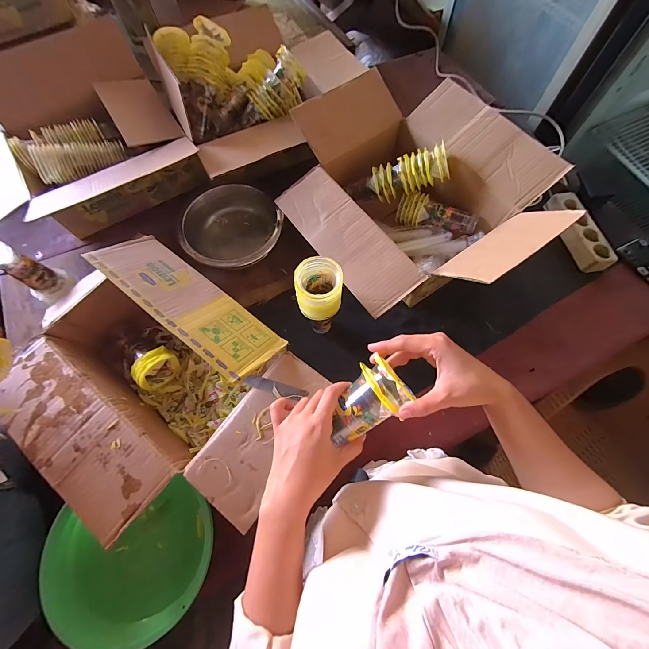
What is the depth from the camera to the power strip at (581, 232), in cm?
67.1
